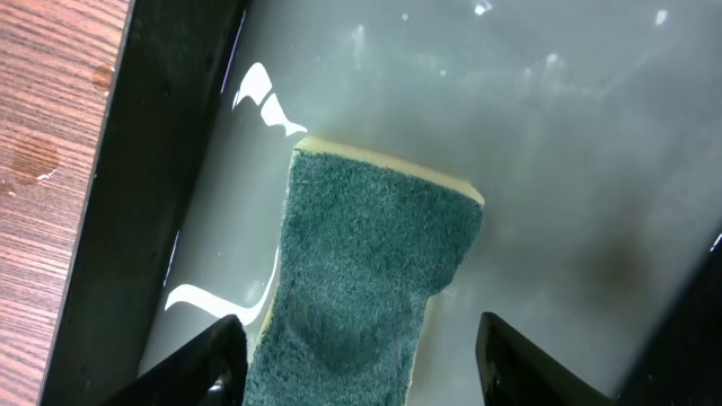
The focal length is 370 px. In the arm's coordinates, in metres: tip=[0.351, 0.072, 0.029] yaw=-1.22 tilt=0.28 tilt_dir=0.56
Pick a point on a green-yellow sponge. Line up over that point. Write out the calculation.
Green-yellow sponge: pixel (371, 259)
Spot straight below the gripper: (359, 317)
Error right in the image ~ 0.003 m
Error up in the image ~ 0.017 m
Image right, in the arm's axes = (cos(yaw), sin(yaw)) = (cos(-1.22), sin(-1.22)) = (0.344, -0.939)
Image up, in the arm's axes = (-sin(yaw), cos(yaw)) = (0.939, 0.344)
Move = error right * image right + error up * image up = 0.003 * (0.344, -0.939) + 0.017 * (0.939, 0.344) = (0.017, 0.003) m
New position = tip + move = (0.351, 0.072) + (0.017, 0.003) = (0.368, 0.075) m
Distance to move = sqrt(0.017**2 + 0.003**2) = 0.017 m
Lined up to begin with (within 0.02 m)? 0.017 < 0.02, so yes
